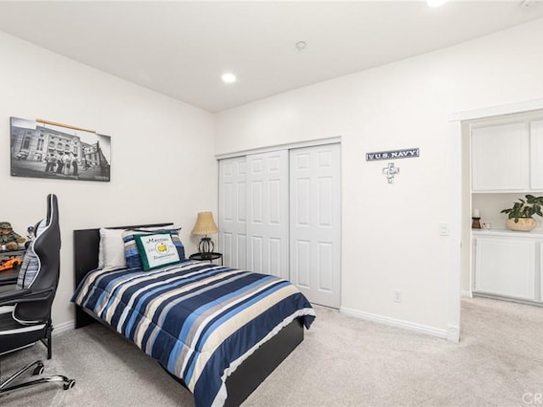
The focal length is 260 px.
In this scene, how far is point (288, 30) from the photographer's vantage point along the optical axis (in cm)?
227

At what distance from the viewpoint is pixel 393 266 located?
108 inches

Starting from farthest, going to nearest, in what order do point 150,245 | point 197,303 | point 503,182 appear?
point 503,182, point 150,245, point 197,303

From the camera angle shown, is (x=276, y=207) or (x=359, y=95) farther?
(x=276, y=207)

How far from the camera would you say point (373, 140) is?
9.40ft

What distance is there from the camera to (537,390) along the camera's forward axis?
1.74 meters

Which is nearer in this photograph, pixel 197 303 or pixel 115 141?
pixel 197 303

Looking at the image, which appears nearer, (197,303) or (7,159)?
(197,303)

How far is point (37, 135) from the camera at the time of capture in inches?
99.8

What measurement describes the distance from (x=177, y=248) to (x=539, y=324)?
13.4ft

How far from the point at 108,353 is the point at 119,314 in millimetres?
484

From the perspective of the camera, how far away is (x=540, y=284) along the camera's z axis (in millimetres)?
3130

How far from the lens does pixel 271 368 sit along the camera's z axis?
202 cm

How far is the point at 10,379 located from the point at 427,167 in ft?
12.4

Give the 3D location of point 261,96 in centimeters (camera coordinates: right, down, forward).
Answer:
(-13, -152, 365)

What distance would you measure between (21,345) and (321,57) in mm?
3290

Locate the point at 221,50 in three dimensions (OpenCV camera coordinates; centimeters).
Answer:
(-49, -152, 257)

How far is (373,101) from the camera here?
2861 mm

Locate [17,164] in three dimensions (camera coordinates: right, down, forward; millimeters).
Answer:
(-2304, -353, 2418)

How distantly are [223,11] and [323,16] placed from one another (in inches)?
31.9

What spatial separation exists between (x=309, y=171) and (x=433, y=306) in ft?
6.65

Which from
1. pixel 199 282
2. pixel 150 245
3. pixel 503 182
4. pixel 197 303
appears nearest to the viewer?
pixel 197 303

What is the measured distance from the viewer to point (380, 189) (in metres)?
2.83
